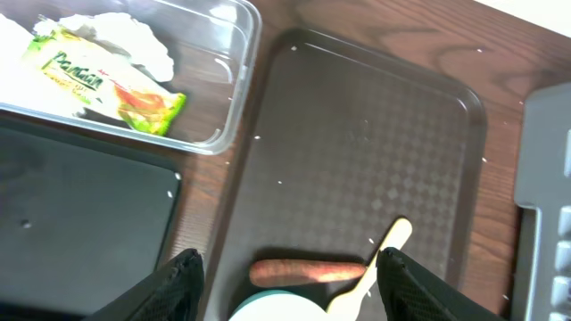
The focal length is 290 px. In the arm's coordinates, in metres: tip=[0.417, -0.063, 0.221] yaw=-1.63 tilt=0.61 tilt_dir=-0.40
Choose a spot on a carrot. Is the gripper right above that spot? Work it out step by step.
Carrot: pixel (274, 273)
Where the gripper would land: (238, 214)
Gap right in the image ≈ 0.036 m
Gap up in the image ≈ -0.058 m
Image right, in the arm's axes = (cos(yaw), sin(yaw)) = (cos(-1.63), sin(-1.63)) = (-0.059, -0.998)
Image up, in the arm's axes = (-sin(yaw), cos(yaw)) = (0.998, -0.059)
Move = gap right × image right + gap up × image up = 0.036 × (-0.059, -0.998) + (-0.058) × (0.998, -0.059) = (-0.060, -0.033) m
Target = tip + move = (0.417, -0.063) + (-0.060, -0.033) = (0.357, -0.096) m
Length of the move = √((-0.060)² + (-0.033)²) = 0.068 m
Lined up (within 0.02 m)? 0.068 ≥ 0.02, so no
